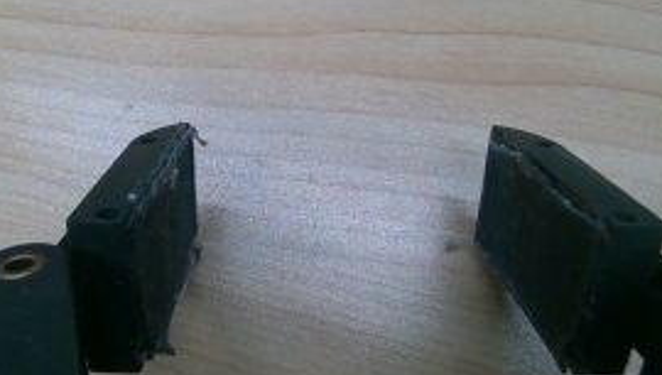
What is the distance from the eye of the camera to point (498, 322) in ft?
0.34

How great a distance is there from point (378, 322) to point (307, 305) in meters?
0.01

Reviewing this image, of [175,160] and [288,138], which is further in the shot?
[288,138]

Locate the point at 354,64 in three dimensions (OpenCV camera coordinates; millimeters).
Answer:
(5, -29, 126)

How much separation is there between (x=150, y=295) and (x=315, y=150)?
0.06 meters

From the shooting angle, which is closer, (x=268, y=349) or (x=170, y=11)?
(x=268, y=349)

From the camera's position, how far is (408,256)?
4.24 inches

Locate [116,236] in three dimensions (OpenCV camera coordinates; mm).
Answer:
(-26, 6, 63)

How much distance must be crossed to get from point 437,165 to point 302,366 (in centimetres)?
5.0

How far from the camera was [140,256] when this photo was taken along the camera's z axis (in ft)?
0.22

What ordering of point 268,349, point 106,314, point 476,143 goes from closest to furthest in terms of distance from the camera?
point 106,314, point 268,349, point 476,143

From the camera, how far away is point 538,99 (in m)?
0.13

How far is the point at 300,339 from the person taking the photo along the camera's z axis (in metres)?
0.10

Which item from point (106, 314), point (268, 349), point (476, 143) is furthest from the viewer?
point (476, 143)

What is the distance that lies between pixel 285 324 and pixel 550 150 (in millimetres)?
55

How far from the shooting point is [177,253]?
0.265ft

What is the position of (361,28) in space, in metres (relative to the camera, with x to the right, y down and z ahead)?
(0.008, -0.040, 0.132)

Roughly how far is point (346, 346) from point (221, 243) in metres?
0.03

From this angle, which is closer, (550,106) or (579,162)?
(579,162)

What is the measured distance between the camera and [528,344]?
10.2cm

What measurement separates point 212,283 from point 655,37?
0.404 feet

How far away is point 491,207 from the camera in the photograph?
0.09m

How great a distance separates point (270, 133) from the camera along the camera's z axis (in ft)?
0.38
